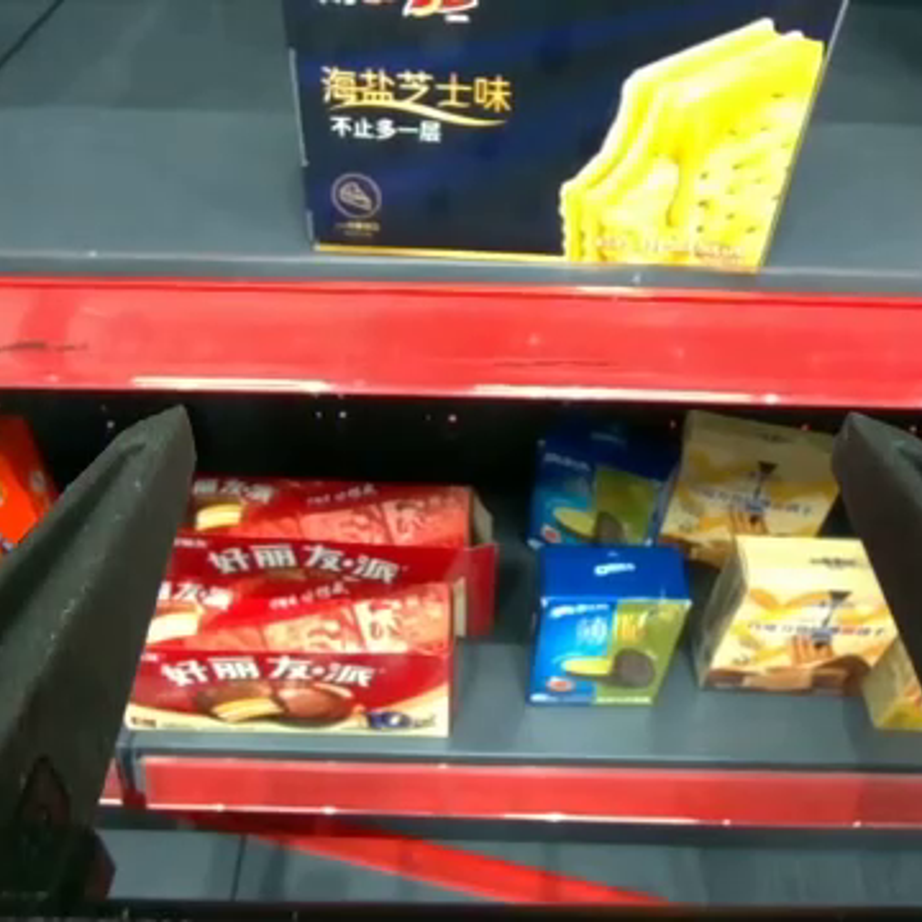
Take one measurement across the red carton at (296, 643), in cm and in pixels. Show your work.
Actual size ≈ 12.3 cm
Edge pixels: (294, 729), (300, 542)
Size in pixels = √((300 - 294)² + (729 - 542)²) = 187 px
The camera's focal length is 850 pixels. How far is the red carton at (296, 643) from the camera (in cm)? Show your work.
Depth = focal length × actual size / size in pixels = 850 × 12.3 / 187 = 55.9 cm
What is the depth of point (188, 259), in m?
0.28
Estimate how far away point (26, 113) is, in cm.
36.0
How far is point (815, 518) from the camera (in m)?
0.58
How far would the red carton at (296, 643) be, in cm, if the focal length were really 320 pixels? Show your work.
Depth = focal length × actual size / size in pixels = 320 × 12.3 / 187 = 21.0 cm
